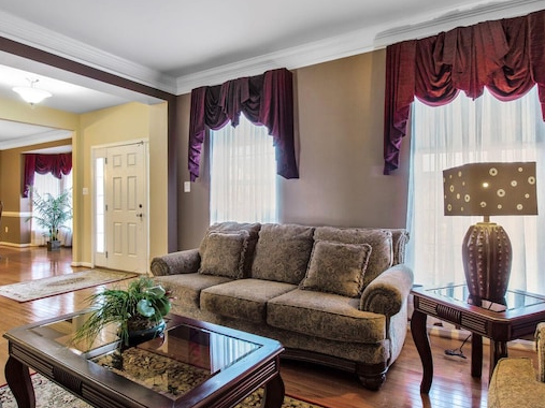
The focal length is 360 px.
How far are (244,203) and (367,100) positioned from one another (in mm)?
1666

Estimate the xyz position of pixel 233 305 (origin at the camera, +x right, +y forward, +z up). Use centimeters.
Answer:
(-27, 257, -72)

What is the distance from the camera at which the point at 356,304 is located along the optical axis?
2.33 m

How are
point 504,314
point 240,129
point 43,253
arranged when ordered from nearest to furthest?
point 504,314
point 240,129
point 43,253

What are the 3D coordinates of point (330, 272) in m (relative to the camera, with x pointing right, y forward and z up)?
(0.42, 2.65, -0.50)

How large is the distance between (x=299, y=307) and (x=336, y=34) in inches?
98.2

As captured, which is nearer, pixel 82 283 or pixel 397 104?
pixel 397 104

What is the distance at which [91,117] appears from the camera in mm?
5992

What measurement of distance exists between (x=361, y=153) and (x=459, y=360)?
5.91 feet

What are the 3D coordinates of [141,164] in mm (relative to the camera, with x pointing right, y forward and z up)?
(-1937, 5340, 582)

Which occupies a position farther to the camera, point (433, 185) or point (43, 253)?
point (43, 253)

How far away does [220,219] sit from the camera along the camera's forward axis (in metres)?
4.19

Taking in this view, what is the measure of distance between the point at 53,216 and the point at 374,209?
310 inches

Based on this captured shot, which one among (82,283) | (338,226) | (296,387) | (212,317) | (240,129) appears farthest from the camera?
(82,283)

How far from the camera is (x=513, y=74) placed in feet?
8.57

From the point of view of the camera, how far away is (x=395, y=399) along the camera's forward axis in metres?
2.08

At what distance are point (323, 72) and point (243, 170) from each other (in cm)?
132

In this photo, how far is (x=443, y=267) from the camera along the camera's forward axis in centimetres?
298

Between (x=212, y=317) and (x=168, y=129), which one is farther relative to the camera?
(x=168, y=129)

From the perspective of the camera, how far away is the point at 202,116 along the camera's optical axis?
166 inches

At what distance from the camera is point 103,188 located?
588 centimetres

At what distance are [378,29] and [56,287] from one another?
4807 millimetres

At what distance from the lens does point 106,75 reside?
151 inches
